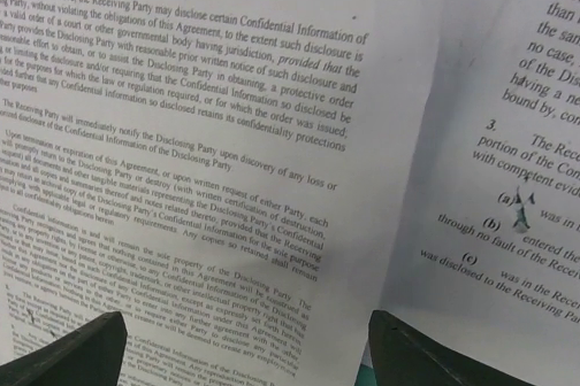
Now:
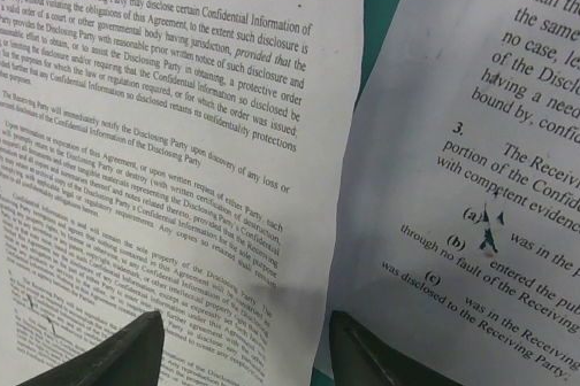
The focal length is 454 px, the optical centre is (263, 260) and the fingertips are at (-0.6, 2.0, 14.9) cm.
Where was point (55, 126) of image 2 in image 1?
[66, 135]
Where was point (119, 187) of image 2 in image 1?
[138, 194]
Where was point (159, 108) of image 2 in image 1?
[186, 114]
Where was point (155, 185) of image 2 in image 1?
[179, 191]
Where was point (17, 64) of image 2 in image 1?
[22, 72]
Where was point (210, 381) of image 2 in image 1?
[234, 382]
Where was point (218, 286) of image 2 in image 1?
[246, 287]
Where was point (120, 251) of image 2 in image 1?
[138, 258]
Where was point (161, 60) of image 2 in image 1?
[190, 67]
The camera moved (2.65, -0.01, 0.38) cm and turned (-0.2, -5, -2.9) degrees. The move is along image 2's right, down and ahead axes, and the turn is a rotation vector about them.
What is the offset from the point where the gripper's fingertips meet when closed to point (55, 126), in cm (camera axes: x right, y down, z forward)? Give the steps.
In image 1: (66, 135)
Lens distortion: small
Corrected for the turn = (66, 135) rotated by (0.2, 5, 2.9) degrees = (118, 129)
Shift in x = 118 − 55 = 63 px
Pixels from centre = 118 − 263 = -145 px
Depth = (focal length × move right − pixels from centre × move ahead) / shift = (454 × 2.65 − (-145) × 0.38) / 63 = (1203.1 − (-55.1)) / 63 = 1258.2 / 63 = 20.0 cm
Right of the camera = (x − centre x) × depth / focal length = (55 − 263) × 20.0 / 454 = -9.2 cm
Down from the camera = (y − centre y) × depth / focal length = (126 − 260) × 20.0 / 454 = -5.9 cm
From the fingertips = (right, down, depth) − fingertips = (-9.2, -5.9, 20.0) − (-0.6, 2.0, 14.9) = (-8.6, -7.9, 5.1) cm
Is that point where the fingertips would close? no
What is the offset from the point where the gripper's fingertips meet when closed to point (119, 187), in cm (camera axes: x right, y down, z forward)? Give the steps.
In image 1: (138, 194)
Lens distortion: small
Corrected for the turn = (138, 194) rotated by (0.2, 5, 2.9) degrees = (183, 189)
Shift in x = 183 − 119 = 64 px
Pixels from centre = 183 − 263 = -80 px
Depth = (focal length × move right − pixels from centre × move ahead) / shift = (454 × 2.65 − (-80) × 0.38) / 64 = (1203.1 − (-30.4)) / 64 = 1233.5 / 64 = 19.3 cm
Right of the camera = (x − centre x) × depth / focal length = (119 − 263) × 19.3 / 454 = -6.1 cm
Down from the camera = (y − centre y) × depth / focal length = (187 − 260) × 19.3 / 454 = -3.1 cm
From the fingertips = (right, down, depth) − fingertips = (-6.1, -3.1, 19.3) − (-0.6, 2.0, 14.9) = (-5.5, -5.1, 4.4) cm
Is that point where the fingertips would close? no
